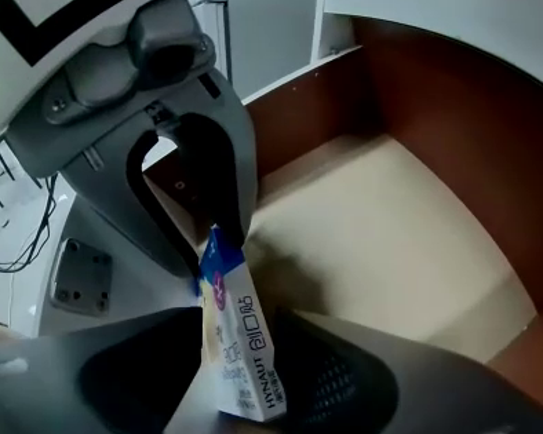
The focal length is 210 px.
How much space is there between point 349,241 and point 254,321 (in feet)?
0.402

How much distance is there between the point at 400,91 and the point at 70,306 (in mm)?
309

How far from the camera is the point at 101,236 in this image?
0.112m

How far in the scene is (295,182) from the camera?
252 millimetres

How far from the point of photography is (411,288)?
15.6cm

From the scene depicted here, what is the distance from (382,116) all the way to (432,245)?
6.33 inches

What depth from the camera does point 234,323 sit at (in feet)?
0.370

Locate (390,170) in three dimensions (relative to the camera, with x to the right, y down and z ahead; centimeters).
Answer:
(13.2, -5.0, 21.5)

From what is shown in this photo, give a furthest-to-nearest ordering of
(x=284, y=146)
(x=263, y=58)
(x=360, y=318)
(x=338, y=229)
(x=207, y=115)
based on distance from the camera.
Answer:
1. (x=263, y=58)
2. (x=284, y=146)
3. (x=338, y=229)
4. (x=360, y=318)
5. (x=207, y=115)

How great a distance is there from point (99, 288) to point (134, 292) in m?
0.028

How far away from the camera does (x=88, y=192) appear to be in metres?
0.076

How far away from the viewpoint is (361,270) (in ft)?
0.589

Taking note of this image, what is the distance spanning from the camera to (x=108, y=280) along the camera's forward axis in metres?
0.104

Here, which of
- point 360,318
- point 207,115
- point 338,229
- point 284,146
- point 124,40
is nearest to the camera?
point 124,40

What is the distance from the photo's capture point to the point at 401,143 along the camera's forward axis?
0.224 meters

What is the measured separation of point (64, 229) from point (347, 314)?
0.217 m

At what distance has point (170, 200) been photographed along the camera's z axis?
23.4cm

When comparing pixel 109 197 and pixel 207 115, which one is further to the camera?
pixel 207 115

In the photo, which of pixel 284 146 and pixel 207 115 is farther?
pixel 284 146

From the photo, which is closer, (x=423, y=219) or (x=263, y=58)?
(x=423, y=219)

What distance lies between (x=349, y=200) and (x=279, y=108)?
123 mm

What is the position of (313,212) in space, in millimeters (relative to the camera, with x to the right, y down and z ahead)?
(45, -4, 225)

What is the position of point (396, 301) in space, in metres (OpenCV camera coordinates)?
(0.104, 0.069, 0.156)
